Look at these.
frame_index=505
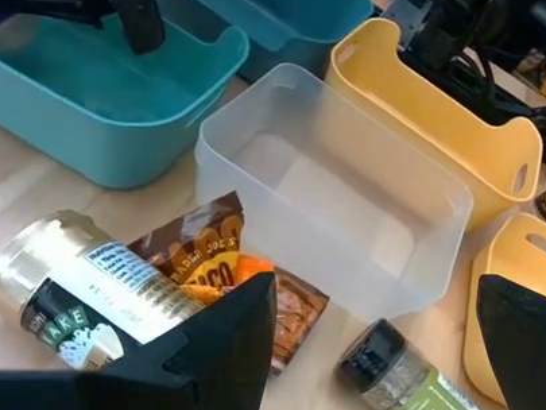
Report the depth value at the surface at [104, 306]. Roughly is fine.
~0.20 metres
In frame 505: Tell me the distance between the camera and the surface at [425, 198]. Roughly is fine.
~0.36 metres
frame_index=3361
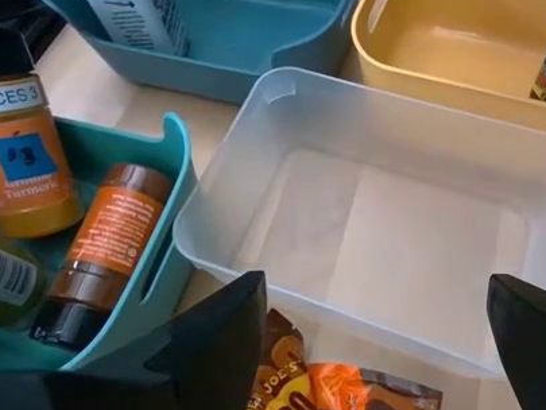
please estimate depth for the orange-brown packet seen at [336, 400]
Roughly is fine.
~0.21 metres
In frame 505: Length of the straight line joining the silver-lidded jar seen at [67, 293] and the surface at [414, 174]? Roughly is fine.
~0.27 metres
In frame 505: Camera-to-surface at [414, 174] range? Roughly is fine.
~0.36 metres
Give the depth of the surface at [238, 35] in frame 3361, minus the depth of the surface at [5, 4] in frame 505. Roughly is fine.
0.10 metres
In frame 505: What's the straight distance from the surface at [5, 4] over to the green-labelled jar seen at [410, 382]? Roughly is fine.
~0.32 metres
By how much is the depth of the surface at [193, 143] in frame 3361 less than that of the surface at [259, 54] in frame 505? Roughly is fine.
0.05 metres
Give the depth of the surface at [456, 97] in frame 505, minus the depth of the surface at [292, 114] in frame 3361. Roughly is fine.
0.24 metres
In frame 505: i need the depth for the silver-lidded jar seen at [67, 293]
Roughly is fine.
~0.21 metres
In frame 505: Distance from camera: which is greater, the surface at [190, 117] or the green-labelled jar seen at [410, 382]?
the surface at [190, 117]
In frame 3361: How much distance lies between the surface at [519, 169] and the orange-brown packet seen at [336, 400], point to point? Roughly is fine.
~0.17 metres
